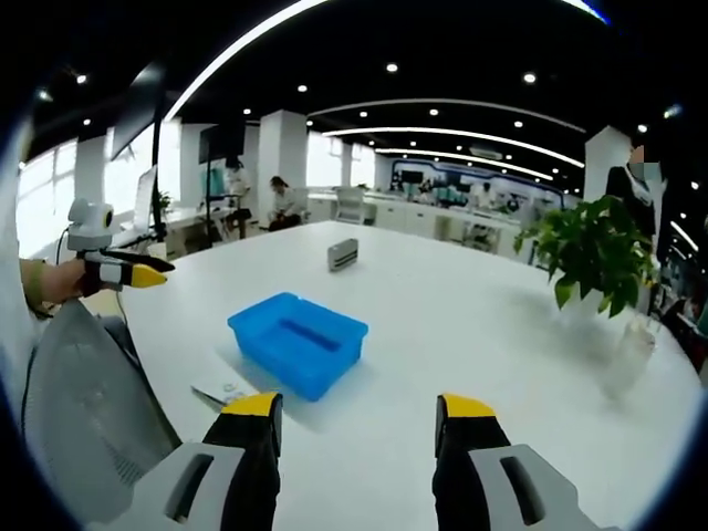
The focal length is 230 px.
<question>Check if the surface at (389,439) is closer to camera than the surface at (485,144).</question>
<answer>yes</answer>
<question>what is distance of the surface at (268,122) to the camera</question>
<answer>approximately 3.26 metres</answer>
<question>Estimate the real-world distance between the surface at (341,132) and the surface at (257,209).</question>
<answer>approximately 2.67 metres</answer>
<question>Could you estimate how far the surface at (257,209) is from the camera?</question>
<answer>approximately 4.09 metres</answer>
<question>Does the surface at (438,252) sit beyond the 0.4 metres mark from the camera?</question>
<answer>yes</answer>
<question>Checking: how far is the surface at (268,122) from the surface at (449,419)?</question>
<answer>approximately 4.67 metres</answer>
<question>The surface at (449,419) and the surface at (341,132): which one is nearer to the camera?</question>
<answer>the surface at (449,419)</answer>
